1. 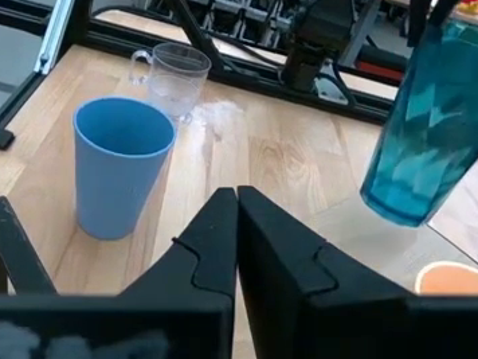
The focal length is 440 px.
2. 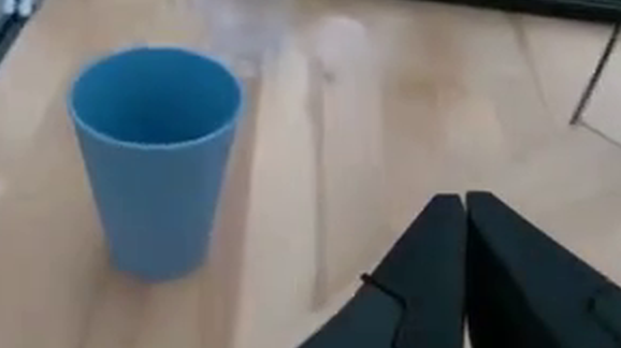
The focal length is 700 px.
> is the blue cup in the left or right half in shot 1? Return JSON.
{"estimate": "left"}
